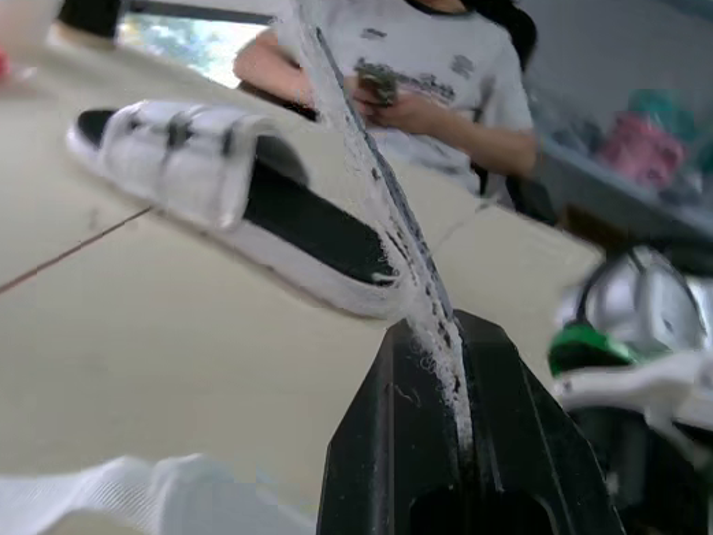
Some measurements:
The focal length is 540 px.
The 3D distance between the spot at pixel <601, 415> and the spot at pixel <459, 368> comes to 132 mm.
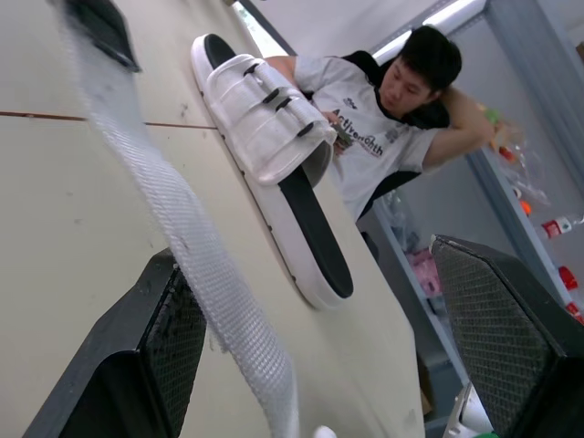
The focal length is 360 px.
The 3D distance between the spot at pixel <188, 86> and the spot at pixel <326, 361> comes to 243 mm.
